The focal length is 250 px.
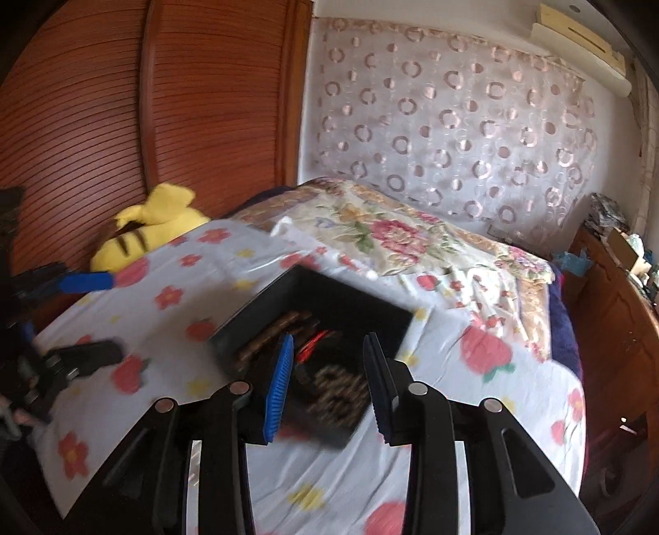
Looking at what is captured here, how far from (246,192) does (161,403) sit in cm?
118.8

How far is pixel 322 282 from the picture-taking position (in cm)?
24.8

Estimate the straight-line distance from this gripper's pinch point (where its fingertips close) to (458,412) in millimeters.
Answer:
76

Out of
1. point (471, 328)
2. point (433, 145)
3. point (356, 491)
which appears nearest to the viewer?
point (356, 491)

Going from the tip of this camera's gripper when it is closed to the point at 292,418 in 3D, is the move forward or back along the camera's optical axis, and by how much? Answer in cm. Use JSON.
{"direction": "forward", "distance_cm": 3.4}

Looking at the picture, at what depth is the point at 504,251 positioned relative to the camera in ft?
3.29

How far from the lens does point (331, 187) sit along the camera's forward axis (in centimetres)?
124.3

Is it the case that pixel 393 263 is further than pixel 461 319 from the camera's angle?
Yes

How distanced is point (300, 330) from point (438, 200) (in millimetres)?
1895

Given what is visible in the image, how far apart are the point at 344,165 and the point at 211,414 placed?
86.94 inches

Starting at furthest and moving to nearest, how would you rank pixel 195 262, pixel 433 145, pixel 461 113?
pixel 433 145
pixel 461 113
pixel 195 262

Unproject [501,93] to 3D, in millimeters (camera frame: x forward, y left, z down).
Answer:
(1083, -1195, -1271)

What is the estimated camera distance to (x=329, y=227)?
996mm

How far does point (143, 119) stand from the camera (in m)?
0.51

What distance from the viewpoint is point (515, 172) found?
1.34 m

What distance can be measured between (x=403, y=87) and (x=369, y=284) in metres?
1.86

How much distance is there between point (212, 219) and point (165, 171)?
0.33 meters

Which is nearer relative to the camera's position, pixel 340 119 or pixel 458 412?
pixel 458 412

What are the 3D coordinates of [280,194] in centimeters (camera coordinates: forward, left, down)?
(118.7, 23.6, -41.1)

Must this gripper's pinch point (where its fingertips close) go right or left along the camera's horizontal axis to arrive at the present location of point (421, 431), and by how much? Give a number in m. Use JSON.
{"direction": "right", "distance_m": 0.025}

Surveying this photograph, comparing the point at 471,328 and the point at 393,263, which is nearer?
the point at 471,328

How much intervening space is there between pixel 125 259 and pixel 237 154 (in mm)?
693

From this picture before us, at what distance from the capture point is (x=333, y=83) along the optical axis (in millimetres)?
1634

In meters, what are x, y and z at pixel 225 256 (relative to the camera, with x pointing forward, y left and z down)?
(0.353, 0.152, -0.031)

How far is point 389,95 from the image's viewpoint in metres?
1.52

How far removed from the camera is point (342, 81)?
1597 millimetres

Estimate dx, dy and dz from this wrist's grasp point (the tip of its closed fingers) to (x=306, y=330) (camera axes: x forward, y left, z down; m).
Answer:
(0.121, 0.023, 0.017)
